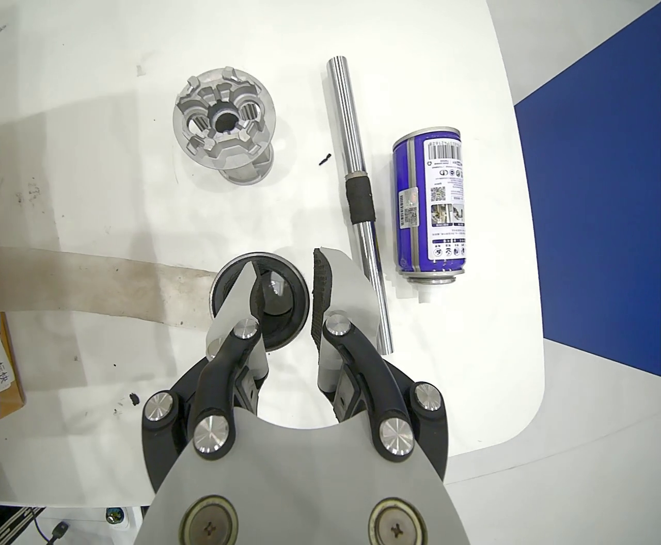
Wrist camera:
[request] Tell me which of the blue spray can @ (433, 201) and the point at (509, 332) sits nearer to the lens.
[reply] blue spray can @ (433, 201)
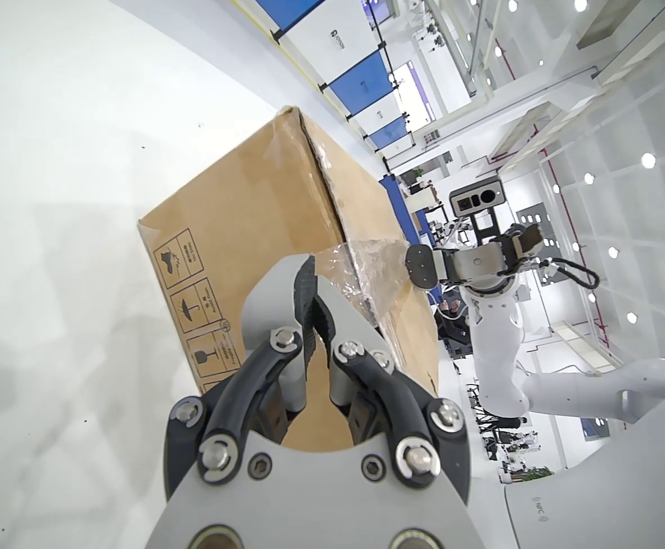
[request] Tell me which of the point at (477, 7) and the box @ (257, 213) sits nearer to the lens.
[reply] box @ (257, 213)
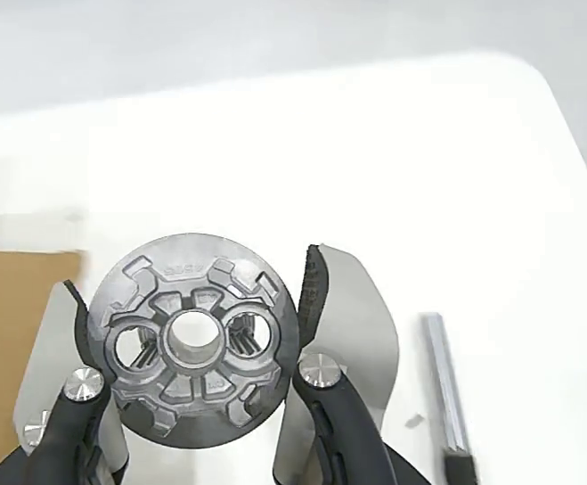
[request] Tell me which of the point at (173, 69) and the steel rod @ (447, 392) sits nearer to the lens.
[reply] steel rod @ (447, 392)
